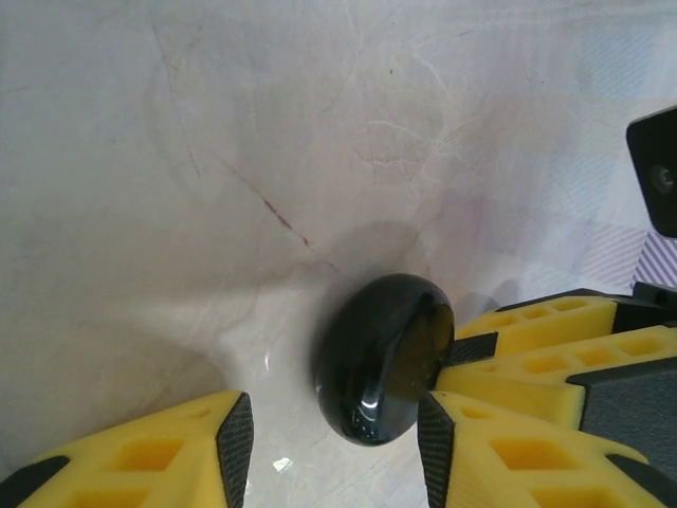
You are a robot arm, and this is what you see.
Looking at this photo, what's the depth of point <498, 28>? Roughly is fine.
Its depth is about 13 centimetres.
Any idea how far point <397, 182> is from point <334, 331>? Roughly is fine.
I get 4 centimetres.
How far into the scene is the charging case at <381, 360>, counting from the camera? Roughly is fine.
It's roughly 10 centimetres from the lens.
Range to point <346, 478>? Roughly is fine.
The depth is 14 centimetres.
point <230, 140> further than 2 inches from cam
yes
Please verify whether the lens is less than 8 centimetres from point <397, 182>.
no
